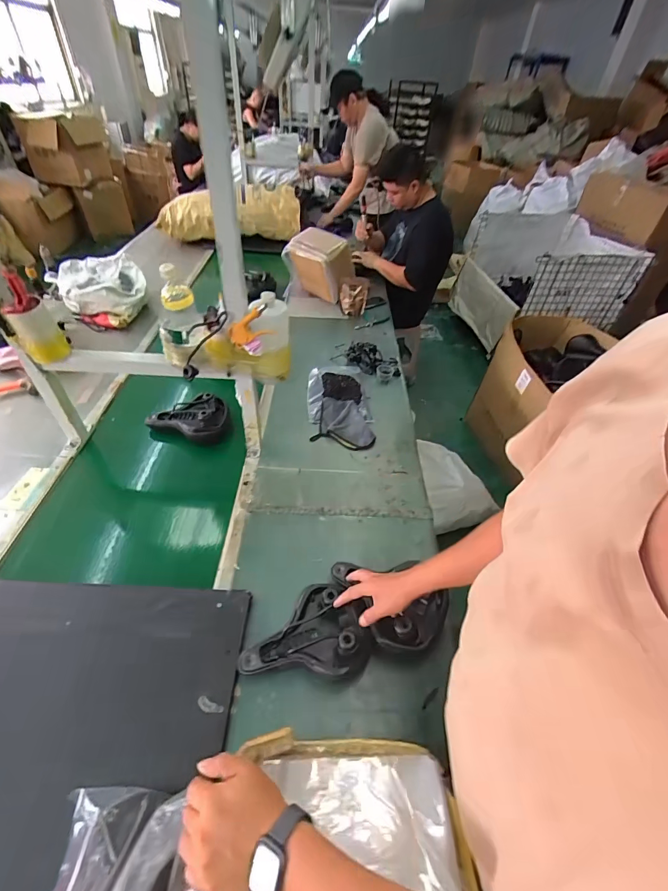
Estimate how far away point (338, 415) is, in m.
1.276
